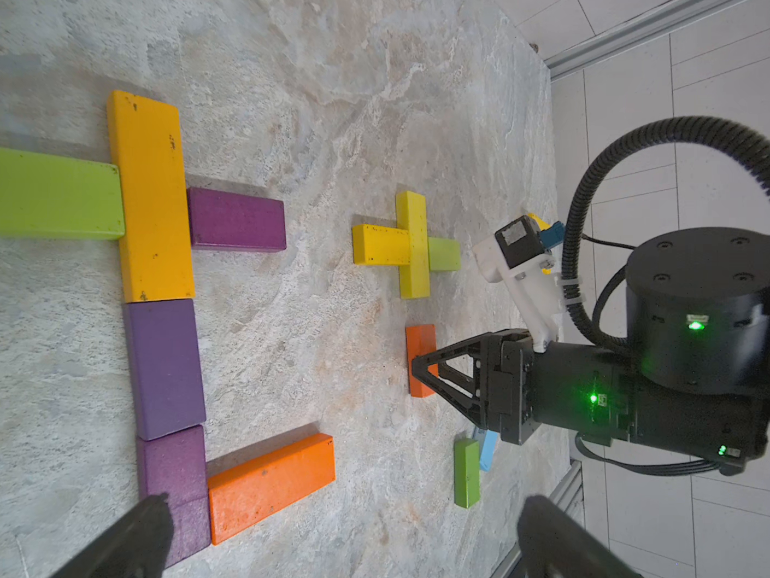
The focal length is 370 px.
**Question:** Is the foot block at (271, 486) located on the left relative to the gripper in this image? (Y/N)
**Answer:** Y

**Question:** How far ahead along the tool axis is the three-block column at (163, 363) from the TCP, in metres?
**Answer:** around 0.079 m

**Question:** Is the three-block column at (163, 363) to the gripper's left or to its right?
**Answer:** left

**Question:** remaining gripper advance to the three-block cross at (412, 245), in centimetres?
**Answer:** around 24.6 cm

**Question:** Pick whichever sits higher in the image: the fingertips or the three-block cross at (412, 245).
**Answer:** the three-block cross at (412, 245)

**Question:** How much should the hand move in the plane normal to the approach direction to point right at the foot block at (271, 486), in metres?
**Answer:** left 0.043 m, then down 0.097 m

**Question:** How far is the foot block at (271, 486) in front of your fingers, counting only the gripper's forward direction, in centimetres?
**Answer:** around 8.1 cm

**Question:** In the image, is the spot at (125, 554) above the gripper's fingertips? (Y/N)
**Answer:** N

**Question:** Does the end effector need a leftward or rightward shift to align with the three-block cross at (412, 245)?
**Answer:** right

